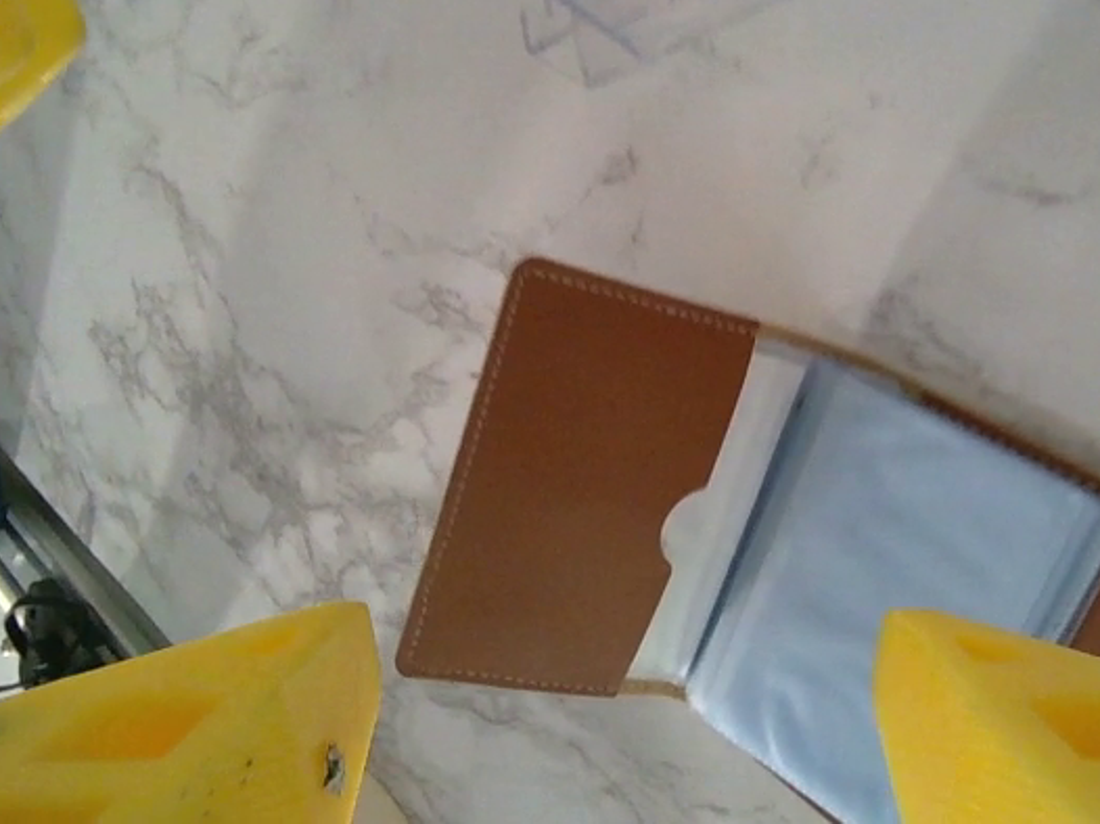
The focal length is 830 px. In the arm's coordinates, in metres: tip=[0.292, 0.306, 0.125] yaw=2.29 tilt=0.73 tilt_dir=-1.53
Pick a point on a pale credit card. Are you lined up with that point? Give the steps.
Pale credit card: pixel (914, 553)
Where the gripper would land if it went straight down: (908, 494)
Error right in the picture ≈ 0.001 m
Error up in the picture ≈ -0.013 m
Picture right, in the arm's axes = (cos(yaw), sin(yaw)) = (cos(2.29), sin(2.29)) = (-0.659, 0.752)
Picture up, in the arm's axes = (-sin(yaw), cos(yaw)) = (-0.752, -0.659)
Move = error right × picture right + error up × picture up = 0.001 × (-0.659, 0.752) + (-0.013) × (-0.752, -0.659) = (0.009, 0.009) m
New position = tip + move = (0.292, 0.306) + (0.009, 0.009) = (0.301, 0.315) m
Length of the move = √(0.009² + 0.009²) = 0.013 m
Lined up (within 0.02 m)? 0.013 < 0.02, so yes
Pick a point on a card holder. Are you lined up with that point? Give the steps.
Card holder: pixel (580, 490)
Where the gripper would land if it went straight down: (908, 494)
Error right in the picture ≈ -0.061 m
Error up in the picture ≈ 0.000 m
Picture right, in the arm's axes = (cos(yaw), sin(yaw)) = (cos(2.29), sin(2.29)) = (-0.659, 0.752)
Picture up, in the arm's axes = (-sin(yaw), cos(yaw)) = (-0.752, -0.659)
Move = error right × picture right + error up × picture up = -0.061 × (-0.659, 0.752) + 0.000 × (-0.752, -0.659) = (0.040, -0.046) m
New position = tip + move = (0.292, 0.306) + (0.040, -0.046) = (0.332, 0.260) m
Length of the move = √(0.040² + (-0.046)²) = 0.061 m
Lined up (within 0.02 m)? 0.061 ≥ 0.02, so no
